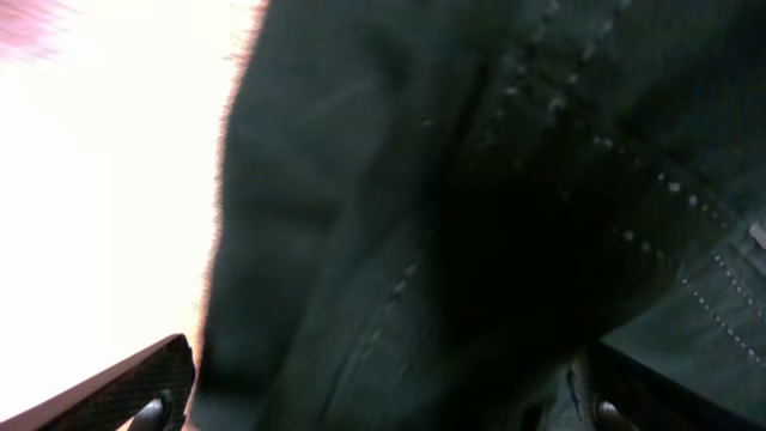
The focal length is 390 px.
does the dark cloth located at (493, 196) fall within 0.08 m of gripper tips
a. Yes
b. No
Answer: a. Yes
